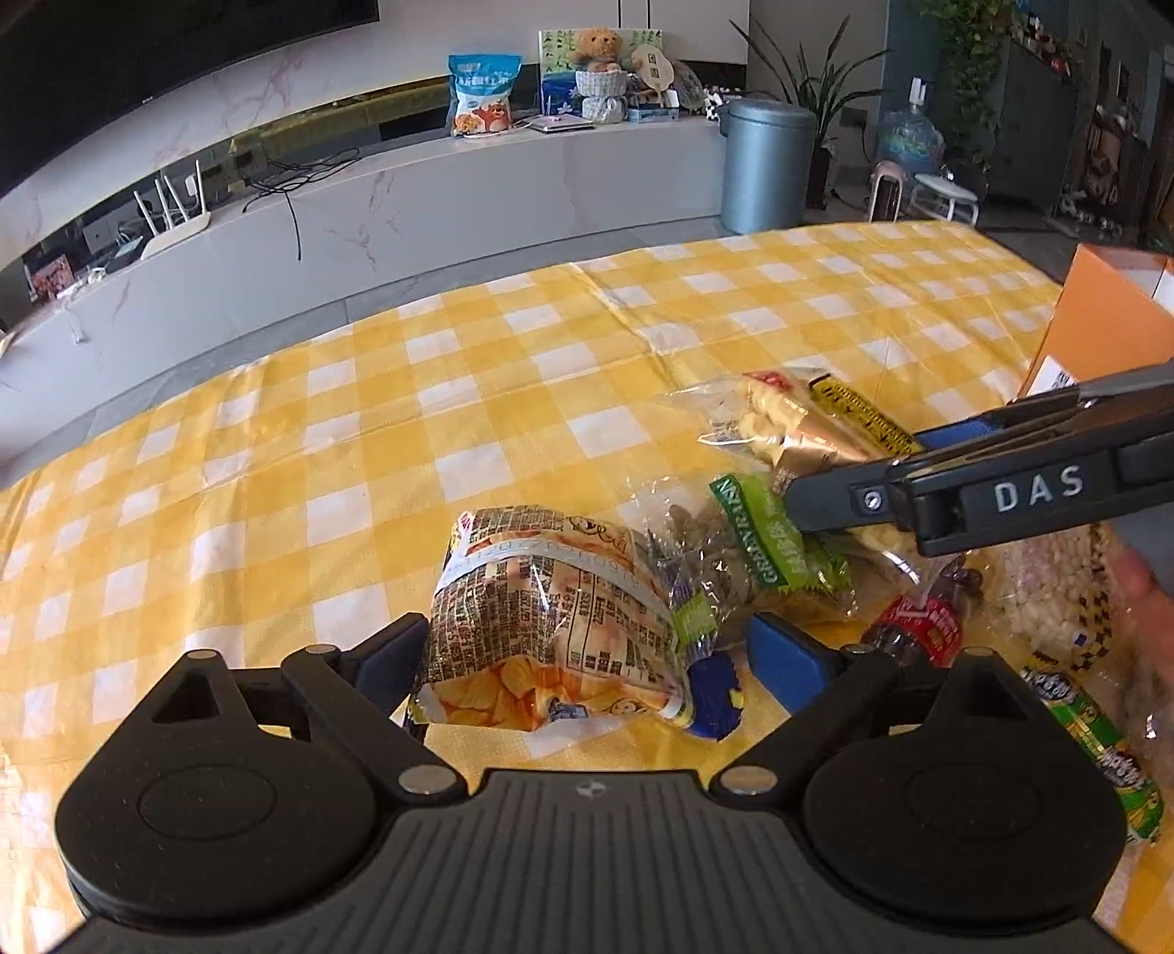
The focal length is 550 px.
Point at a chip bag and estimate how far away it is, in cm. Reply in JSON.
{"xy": [552, 621], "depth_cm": 13.3}
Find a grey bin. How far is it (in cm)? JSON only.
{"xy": [772, 137], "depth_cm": 112.9}
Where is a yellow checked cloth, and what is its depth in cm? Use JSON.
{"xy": [279, 508], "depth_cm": 21.9}
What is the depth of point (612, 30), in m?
1.125
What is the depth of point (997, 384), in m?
0.269
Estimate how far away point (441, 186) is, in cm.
110.8
